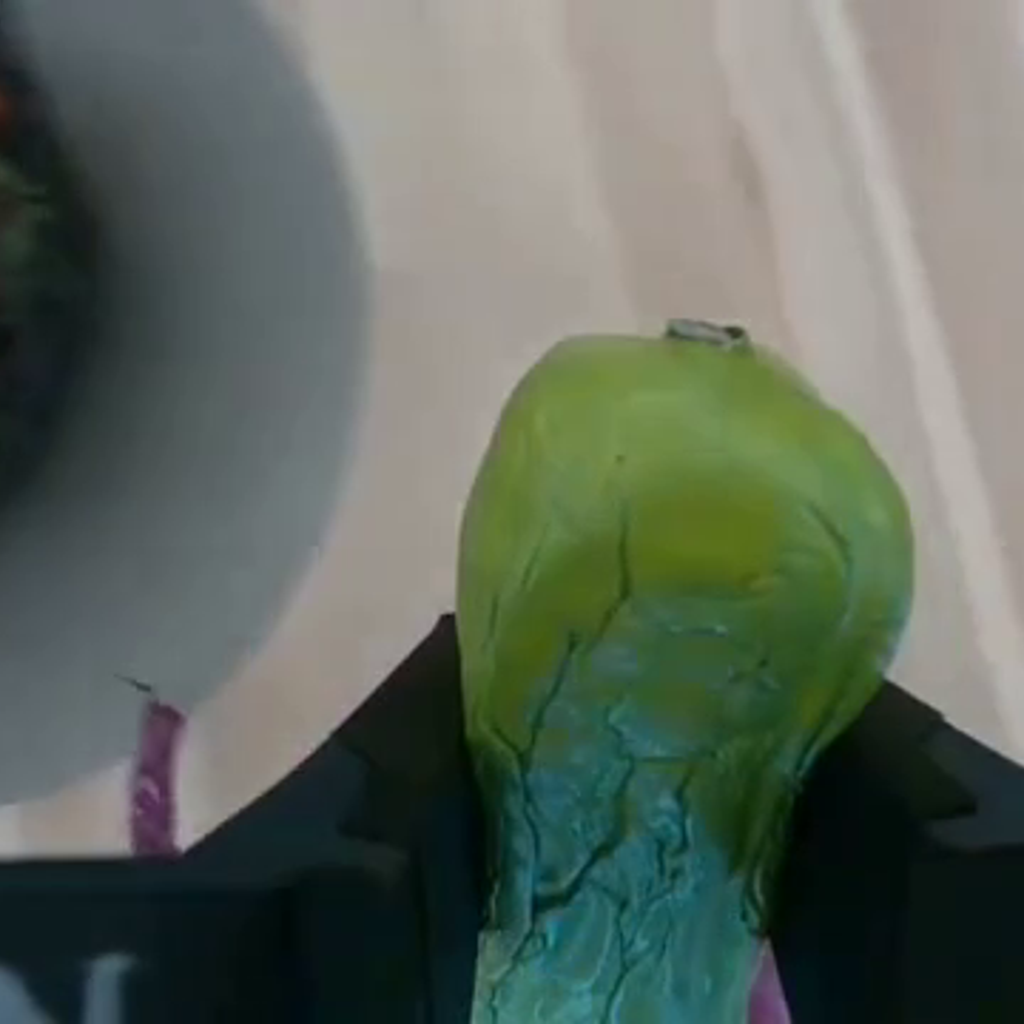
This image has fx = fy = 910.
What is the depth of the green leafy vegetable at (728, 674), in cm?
7.6
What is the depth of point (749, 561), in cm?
7.0
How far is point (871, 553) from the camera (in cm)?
7.0
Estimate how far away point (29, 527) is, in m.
0.361
